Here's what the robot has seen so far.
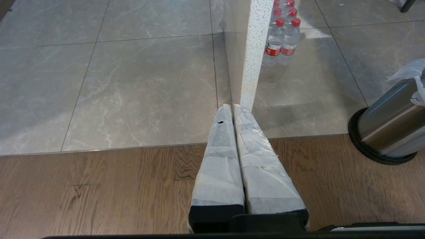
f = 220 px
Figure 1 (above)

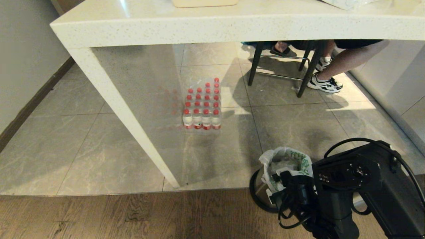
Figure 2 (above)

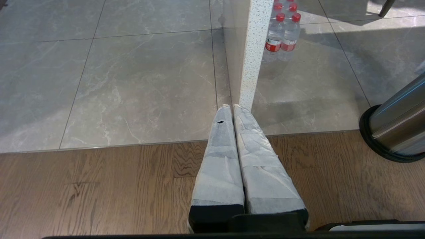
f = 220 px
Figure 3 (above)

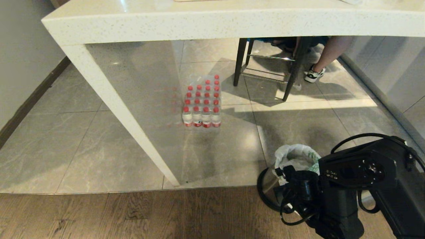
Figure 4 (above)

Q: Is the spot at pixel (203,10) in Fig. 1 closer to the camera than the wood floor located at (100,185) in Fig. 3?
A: No.
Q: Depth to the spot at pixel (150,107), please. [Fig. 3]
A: 88.4 cm.
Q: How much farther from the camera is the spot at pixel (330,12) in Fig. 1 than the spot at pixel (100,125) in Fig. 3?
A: 31.4 cm.
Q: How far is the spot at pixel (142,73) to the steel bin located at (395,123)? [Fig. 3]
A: 96.6 cm.
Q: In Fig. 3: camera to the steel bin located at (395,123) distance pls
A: 66.4 cm.
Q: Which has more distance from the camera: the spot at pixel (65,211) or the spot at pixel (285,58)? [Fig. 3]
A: The spot at pixel (285,58).
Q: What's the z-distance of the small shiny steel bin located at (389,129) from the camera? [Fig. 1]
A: 65.8 cm.
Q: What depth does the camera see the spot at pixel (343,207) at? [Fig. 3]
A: 68.7 cm.
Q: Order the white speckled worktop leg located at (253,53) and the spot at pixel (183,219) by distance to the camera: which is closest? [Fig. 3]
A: The white speckled worktop leg located at (253,53).
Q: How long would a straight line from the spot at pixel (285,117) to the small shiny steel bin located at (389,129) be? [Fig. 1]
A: 32.5 cm.
